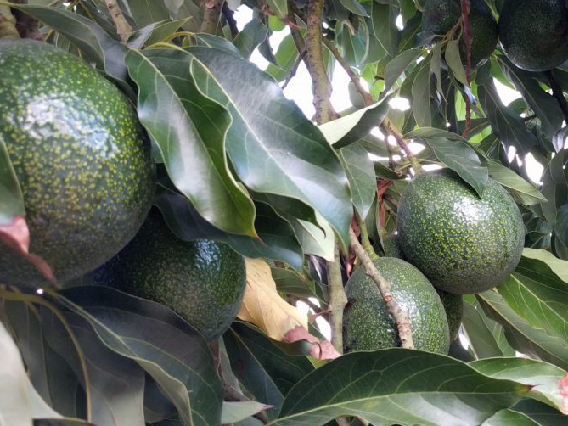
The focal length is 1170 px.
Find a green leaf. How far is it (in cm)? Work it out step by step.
Location: (399, 392)
Endpoints: (287, 394), (527, 389)
Span in pixels = √((527 - 287)² + (394 - 389)²) = 240 px
True span ≈ 15.0 cm
Distance = focal length · true span / span in pixels = 1170 · 15.0 / 240 = 73.1 cm
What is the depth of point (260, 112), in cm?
71.7
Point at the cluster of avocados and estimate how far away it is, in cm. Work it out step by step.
Location: (435, 261)
Endpoints: (357, 349), (501, 186)
Span in pixels = √((501 - 357)² + (349 - 186)²) = 217 px
True span ≈ 16.8 cm
Distance = focal length · true span / span in pixels = 1170 · 16.8 / 217 = 90.6 cm
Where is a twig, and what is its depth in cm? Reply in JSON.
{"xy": [318, 14], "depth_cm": 95.5}
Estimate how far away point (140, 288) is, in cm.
73.4
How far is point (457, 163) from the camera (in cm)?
94.1
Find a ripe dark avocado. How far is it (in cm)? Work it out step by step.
Location: (179, 276)
Endpoints: (118, 254), (239, 298)
Span in pixels = √((239 - 118)² + (298 - 254)²) = 129 px
True span ≈ 8.1 cm
Distance = focal length · true span / span in pixels = 1170 · 8.1 / 129 = 73.5 cm
